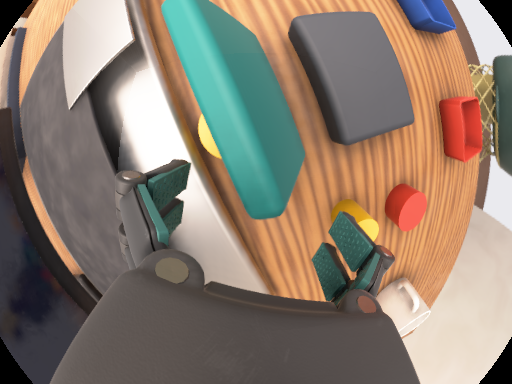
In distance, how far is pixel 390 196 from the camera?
0.19 meters

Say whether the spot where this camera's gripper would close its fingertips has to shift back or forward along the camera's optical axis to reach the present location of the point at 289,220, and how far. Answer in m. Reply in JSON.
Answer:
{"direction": "forward", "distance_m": 0.079}

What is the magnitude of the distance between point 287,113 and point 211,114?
0.08 meters

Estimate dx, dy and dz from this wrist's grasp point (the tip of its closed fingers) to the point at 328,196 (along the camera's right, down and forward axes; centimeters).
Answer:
(8.2, -1.4, 6.7)

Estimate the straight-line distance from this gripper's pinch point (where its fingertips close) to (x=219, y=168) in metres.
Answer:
0.09

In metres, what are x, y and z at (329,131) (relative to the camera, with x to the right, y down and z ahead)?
(0.072, -0.059, 0.157)

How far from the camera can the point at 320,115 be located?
0.534ft

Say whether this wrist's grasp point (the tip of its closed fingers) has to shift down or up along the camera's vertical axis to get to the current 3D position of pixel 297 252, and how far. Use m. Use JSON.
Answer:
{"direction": "down", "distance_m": 0.062}

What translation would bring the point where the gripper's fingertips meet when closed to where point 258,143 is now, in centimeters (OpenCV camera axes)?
(-0.1, -3.8, -6.0)

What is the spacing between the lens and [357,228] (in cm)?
10.0

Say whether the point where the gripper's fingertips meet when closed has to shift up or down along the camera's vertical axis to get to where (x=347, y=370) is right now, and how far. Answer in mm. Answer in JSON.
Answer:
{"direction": "down", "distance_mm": 16}

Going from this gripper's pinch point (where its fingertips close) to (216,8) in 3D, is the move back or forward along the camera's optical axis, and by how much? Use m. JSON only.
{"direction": "back", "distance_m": 0.069}

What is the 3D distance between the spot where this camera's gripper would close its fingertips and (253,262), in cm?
11.3

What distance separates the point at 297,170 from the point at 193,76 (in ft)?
0.27

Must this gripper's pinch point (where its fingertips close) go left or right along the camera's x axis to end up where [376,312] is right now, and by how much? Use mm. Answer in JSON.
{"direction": "right", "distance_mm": 35}

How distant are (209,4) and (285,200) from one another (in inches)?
4.41

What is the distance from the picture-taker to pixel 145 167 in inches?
6.45

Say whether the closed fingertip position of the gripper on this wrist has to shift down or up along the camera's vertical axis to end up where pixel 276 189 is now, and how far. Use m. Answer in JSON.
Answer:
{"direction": "up", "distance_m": 0.020}

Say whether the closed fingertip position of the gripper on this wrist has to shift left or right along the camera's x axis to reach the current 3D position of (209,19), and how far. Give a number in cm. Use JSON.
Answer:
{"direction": "left", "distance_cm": 2.3}

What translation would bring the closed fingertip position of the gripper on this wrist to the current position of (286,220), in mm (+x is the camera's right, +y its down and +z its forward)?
(34, 15, 79)
